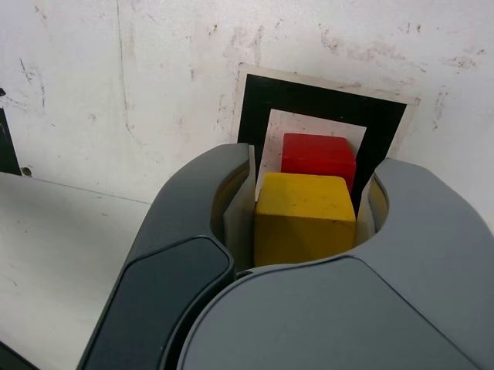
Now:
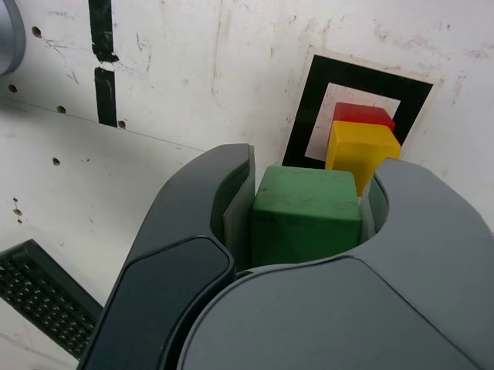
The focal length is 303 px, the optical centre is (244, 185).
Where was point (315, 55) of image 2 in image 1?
[248, 75]
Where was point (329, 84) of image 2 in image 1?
[272, 111]
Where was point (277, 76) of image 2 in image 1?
[204, 104]
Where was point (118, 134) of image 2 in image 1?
[25, 183]
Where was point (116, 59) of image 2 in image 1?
[3, 93]
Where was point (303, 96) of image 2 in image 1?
[241, 128]
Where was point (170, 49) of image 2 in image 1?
[65, 77]
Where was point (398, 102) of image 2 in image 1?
[364, 129]
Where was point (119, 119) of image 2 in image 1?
[22, 166]
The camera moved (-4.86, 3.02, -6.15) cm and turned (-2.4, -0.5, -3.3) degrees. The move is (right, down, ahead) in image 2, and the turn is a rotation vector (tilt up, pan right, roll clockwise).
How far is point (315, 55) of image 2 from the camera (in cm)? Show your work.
Same point in image 1: (248, 75)
Lens distortion: small
Without the rotation = (248, 75) rotated by (2.4, 0.5, 3.3) degrees = (258, 61)
Disparity in x = 258 - 315 = -57 px
Pixels from centre = 258 - 244 = 14 px
Depth = (focal length * move right - pixels from centre * move ahead) / disparity = (303 * (-4.86) - 14 * (-6.15)) / (-57) = (-1472.58 - (-86.1)) / (-57) = -1386.48 / (-57) = 24.3 cm
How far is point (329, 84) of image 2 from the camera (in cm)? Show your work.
Same point in image 1: (272, 111)
Lens distortion: small
Without the rotation = (272, 111) rotated by (2.4, 0.5, 3.3) degrees = (280, 99)
Disparity in x = 280 - 329 = -49 px
Pixels from centre = 280 - 244 = 36 px
Depth = (focal length * move right - pixels from centre * move ahead) / disparity = (303 * (-4.86) - 36 * (-6.15)) / (-49) = (-1472.58 - (-221.4)) / (-49) = -1251.18 / (-49) = 25.5 cm
